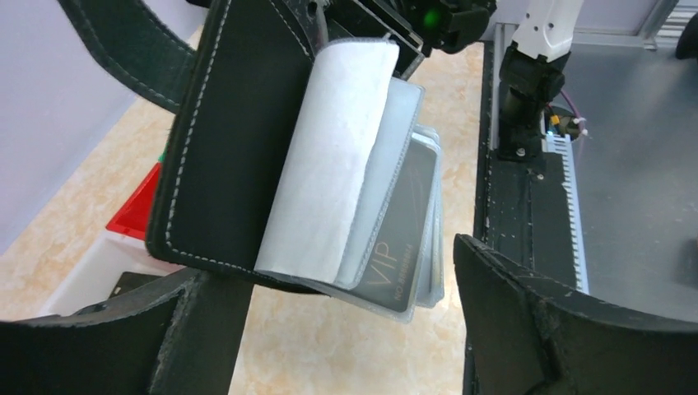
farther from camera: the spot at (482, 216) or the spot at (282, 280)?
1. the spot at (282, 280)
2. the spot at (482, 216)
2
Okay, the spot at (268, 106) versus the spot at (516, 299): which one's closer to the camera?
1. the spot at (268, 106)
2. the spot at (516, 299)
2
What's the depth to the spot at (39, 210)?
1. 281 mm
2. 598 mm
2
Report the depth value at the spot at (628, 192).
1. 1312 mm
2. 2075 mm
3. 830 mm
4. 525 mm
4
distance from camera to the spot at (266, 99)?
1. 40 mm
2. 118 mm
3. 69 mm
2
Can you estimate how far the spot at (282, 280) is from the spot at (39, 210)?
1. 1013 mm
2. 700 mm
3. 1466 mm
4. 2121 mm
2
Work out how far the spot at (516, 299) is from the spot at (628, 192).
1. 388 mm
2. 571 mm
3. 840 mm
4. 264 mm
2
